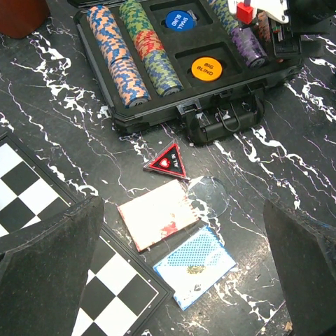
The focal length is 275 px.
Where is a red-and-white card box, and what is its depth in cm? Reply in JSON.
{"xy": [158, 213], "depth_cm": 36.9}
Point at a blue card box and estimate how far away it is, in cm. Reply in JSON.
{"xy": [195, 266], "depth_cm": 35.3}
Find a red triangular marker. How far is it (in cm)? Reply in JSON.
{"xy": [166, 163], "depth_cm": 41.0}
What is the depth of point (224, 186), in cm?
41.6
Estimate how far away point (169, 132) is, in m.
0.44
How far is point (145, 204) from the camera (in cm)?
37.0
